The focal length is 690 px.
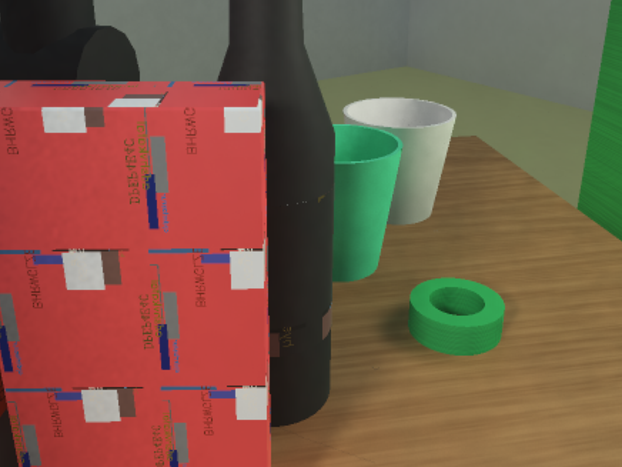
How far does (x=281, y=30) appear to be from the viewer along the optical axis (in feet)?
0.89

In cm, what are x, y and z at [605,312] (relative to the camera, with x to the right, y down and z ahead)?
(18.3, 4.8, 43.3)

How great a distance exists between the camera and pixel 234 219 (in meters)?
0.23

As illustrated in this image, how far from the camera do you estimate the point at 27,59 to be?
12.97 inches

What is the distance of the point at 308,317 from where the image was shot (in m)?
0.32

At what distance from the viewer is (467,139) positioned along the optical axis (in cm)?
74.9

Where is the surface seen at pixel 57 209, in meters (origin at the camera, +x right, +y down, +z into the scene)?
(-0.081, -0.008, 0.221)

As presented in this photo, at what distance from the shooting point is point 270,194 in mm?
286

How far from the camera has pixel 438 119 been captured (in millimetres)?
560

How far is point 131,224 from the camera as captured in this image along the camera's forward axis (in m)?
0.23
